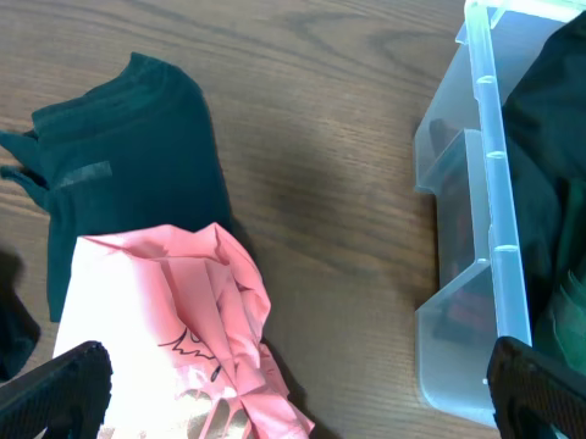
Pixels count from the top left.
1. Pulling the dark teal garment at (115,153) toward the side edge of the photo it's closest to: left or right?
Left.
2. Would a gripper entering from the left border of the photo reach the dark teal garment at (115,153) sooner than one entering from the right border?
Yes.
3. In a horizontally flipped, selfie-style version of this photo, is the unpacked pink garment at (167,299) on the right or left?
Right.
